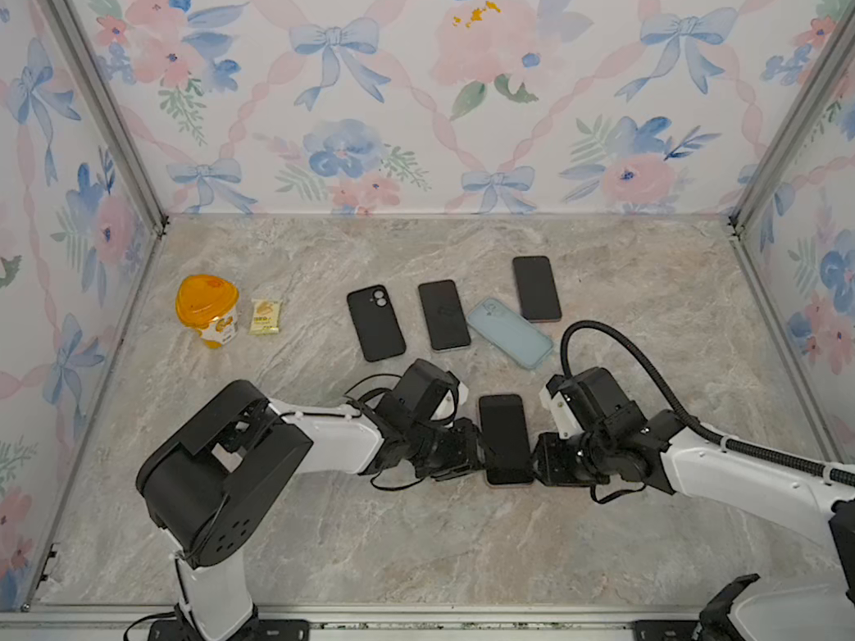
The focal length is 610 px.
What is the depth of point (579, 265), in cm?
116.4
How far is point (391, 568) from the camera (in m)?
0.825
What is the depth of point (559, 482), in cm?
78.3
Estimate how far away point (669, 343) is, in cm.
105.6
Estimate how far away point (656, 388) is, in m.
0.654
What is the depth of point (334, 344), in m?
1.047
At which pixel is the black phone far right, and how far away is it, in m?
(538, 301), 1.097 m
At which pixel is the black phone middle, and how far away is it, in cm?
(446, 321), 107.0 cm
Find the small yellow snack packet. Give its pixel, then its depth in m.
(266, 313), 1.069 m
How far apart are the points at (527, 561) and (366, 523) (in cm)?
22.7
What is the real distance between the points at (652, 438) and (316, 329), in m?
0.604
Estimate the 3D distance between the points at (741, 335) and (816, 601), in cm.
59.6
